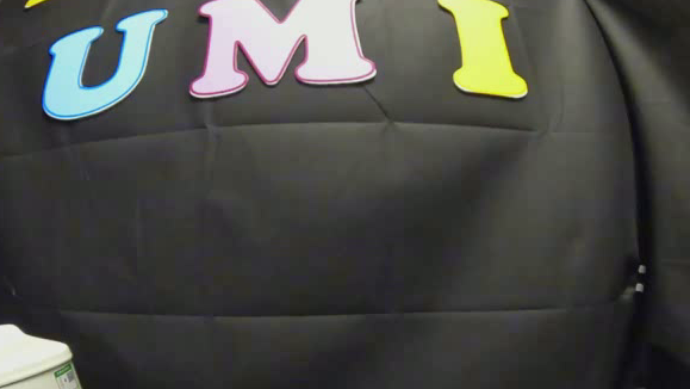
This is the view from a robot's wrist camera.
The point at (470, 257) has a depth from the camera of 66.6cm.
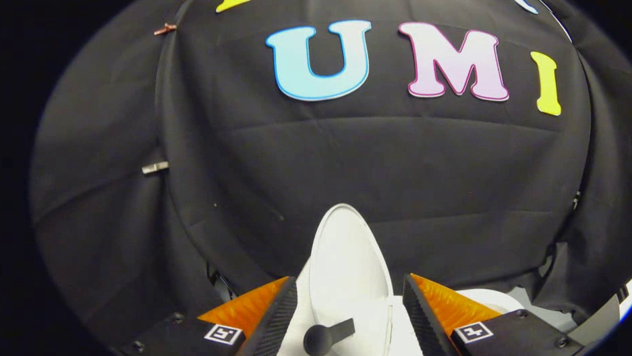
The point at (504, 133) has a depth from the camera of 53.5cm.
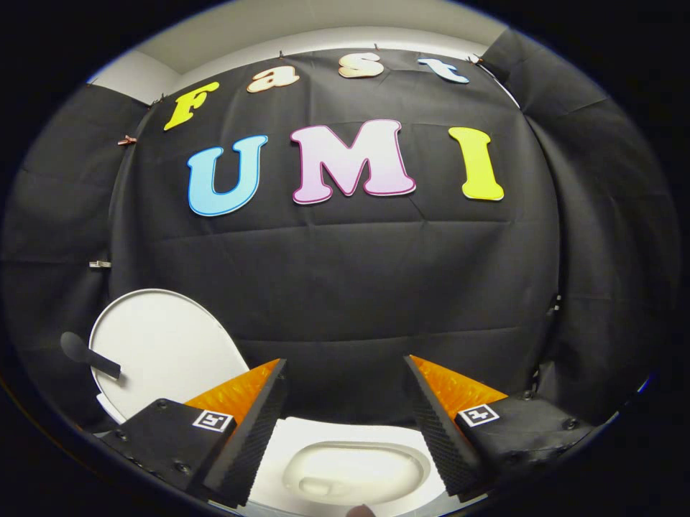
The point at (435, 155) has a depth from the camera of 64.6cm.
